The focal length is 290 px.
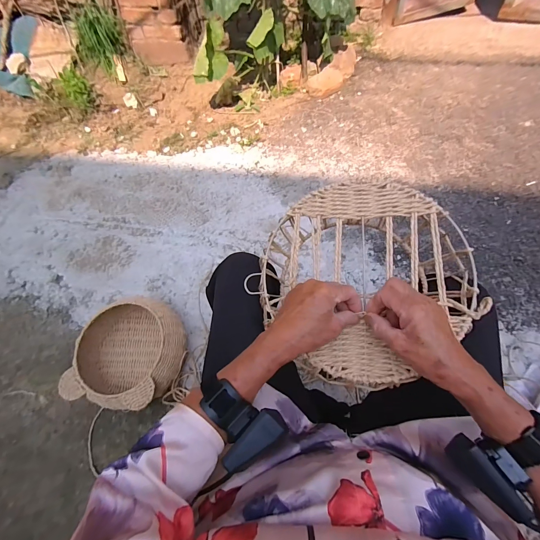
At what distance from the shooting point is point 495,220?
3.699ft

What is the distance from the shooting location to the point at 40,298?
40.30 inches

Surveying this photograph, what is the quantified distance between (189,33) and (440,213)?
6.988ft

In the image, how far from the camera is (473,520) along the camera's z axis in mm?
252

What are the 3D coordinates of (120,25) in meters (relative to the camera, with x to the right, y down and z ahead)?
(-1.000, -1.631, 1.902)

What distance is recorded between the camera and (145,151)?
144.3cm

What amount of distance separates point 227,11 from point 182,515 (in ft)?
5.48

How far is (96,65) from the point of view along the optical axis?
6.038ft

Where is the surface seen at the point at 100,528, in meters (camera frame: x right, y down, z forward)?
(-0.133, 0.202, 0.224)

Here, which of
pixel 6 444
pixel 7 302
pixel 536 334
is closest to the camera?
pixel 6 444

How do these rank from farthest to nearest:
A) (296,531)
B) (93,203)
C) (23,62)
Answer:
(23,62) > (93,203) > (296,531)

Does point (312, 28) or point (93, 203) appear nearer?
point (93, 203)

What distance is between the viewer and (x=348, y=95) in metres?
1.59

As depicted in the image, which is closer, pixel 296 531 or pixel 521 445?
pixel 296 531

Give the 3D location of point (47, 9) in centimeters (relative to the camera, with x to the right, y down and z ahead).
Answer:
(-148.2, -173.8, 189.8)

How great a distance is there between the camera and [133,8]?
168.3 centimetres

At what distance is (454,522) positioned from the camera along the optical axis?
0.810ft

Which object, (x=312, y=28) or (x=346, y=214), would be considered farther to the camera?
(x=312, y=28)

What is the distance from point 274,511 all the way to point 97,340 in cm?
83.3

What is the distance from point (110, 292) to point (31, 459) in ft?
1.64

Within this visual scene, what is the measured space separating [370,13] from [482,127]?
103.8 centimetres

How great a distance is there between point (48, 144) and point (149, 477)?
188.5 centimetres

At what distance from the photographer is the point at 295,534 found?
0.22 m
